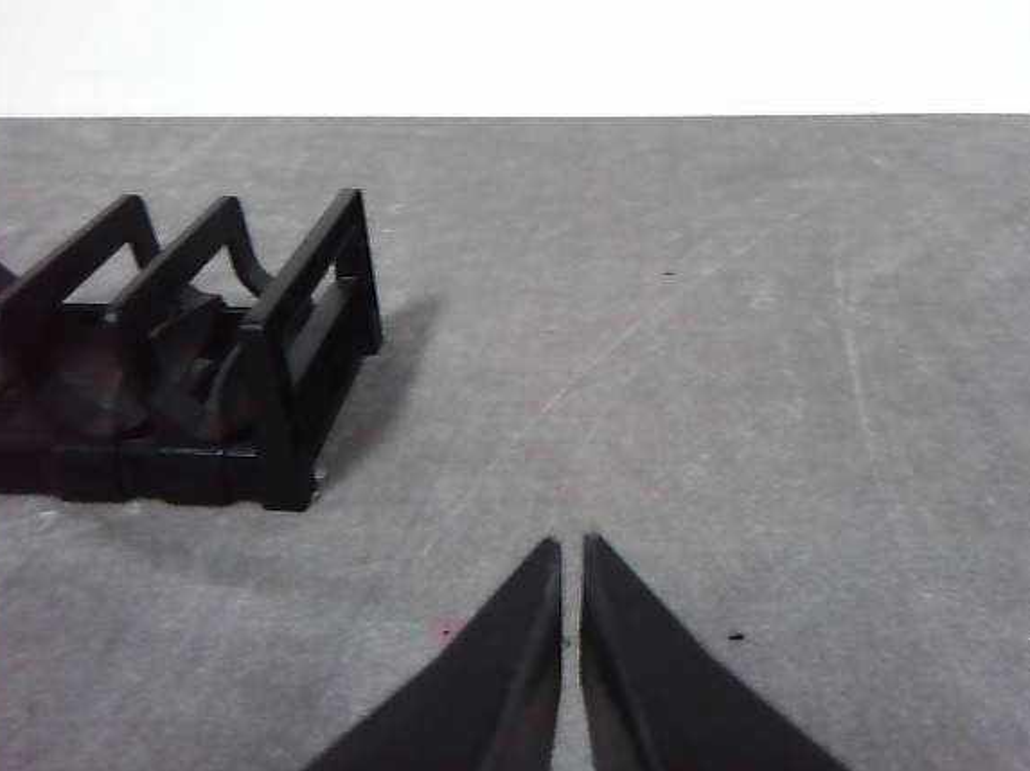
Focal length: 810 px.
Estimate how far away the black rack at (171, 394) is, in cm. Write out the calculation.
True span ≈ 9.9 cm
Opposite edges: (180, 236), (180, 502)
Apparent span = 502 − 236 = 266 px
Depth = focal length × true span ÷ apparent span = 810 × 9.9 ÷ 266 = 30.1 cm
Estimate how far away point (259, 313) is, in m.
0.262
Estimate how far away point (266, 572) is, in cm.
27.1
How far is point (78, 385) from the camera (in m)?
0.299
